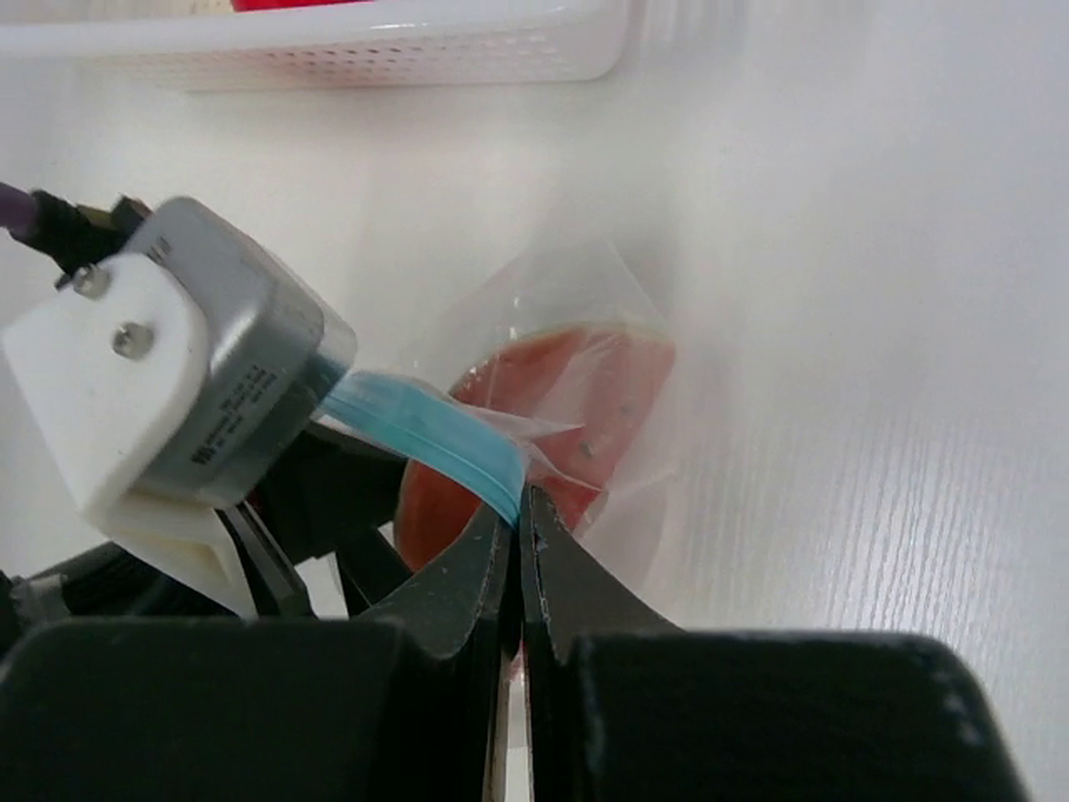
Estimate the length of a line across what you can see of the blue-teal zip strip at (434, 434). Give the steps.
True size ≈ 1.5 cm
Endpoints: (419, 462), (454, 401)
Size in pixels = √((454 − 419)² + (462 − 401)²) = 70 px
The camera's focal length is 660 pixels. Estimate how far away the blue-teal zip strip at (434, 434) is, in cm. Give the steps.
Distance = focal length × true size / size in pixels = 660 × 1.5 / 70 = 14.1 cm
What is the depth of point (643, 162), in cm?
29.2
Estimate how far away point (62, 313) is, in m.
0.11
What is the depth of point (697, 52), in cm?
28.9
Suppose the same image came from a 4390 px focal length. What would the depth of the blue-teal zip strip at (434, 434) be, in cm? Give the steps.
Distance = focal length × true size / size in pixels = 4390 × 1.5 / 70 = 94.1 cm
